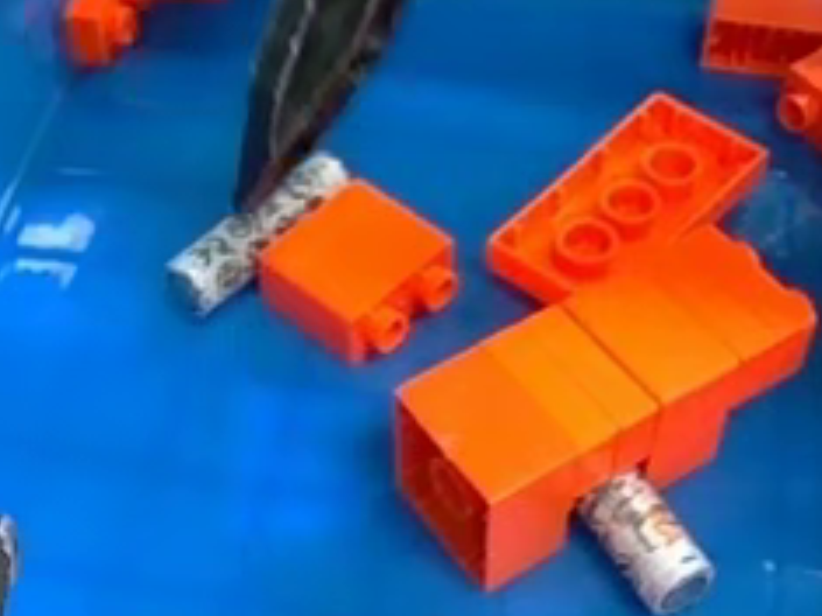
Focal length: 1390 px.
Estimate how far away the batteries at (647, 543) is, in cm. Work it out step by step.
Physical size ≈ 2.5 cm
Opposite edges: (603, 483), (690, 602)
Apparent size = sqrt((690 - 603)^2 + (602 - 483)^2) = 147 px
Distance = focal length * physical size / apparent size = 1390 * 2.5 / 147 = 23.6 cm
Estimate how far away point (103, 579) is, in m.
0.247
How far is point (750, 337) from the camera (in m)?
0.238
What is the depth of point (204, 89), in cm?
32.1
